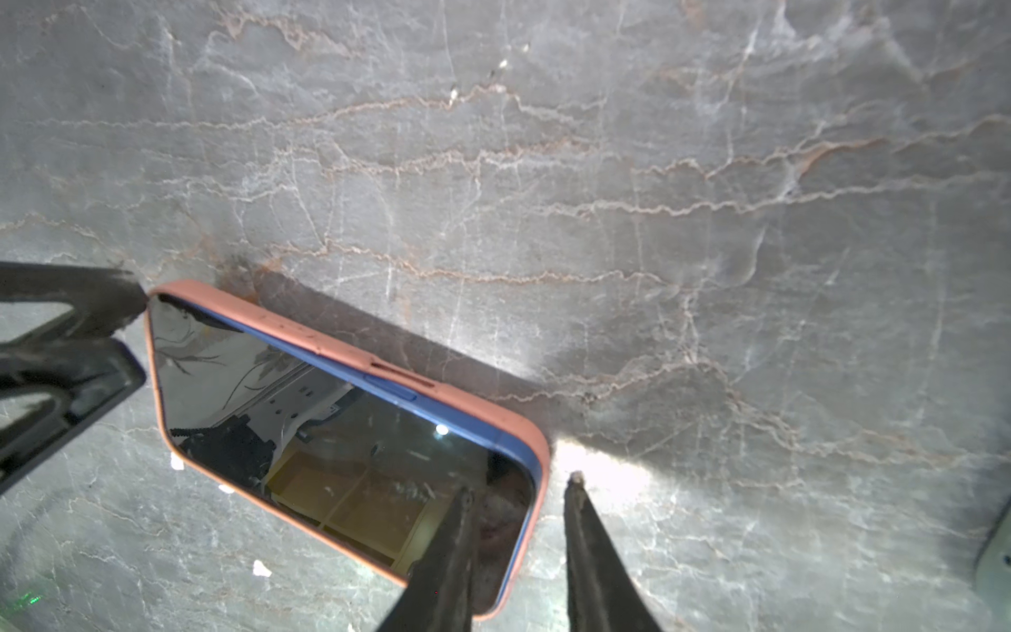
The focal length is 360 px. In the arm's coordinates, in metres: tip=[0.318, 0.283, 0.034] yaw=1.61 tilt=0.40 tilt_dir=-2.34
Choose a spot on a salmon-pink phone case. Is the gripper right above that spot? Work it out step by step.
Salmon-pink phone case: at (195, 293)
Going straight down, the gripper lands at: (522, 485)
Gap right in the image ≈ -0.116 m
Gap up in the image ≈ 0.048 m
Image right, in the arm's axes = (cos(yaw), sin(yaw)) = (cos(1.61), sin(1.61)) = (-0.039, 0.999)
Image up, in the arm's axes = (-sin(yaw), cos(yaw)) = (-0.999, -0.039)
Move = gap right · image right + gap up · image up = -0.116 · (-0.039, 0.999) + 0.048 · (-0.999, -0.039) = (-0.043, -0.118) m
Goal = tip + move = (0.318, 0.283) + (-0.043, -0.118) = (0.275, 0.165) m
Length of the move = √((-0.043)² + (-0.118)²) = 0.126 m
Lined up (within 0.02 m)? 0.126 ≥ 0.02, so no
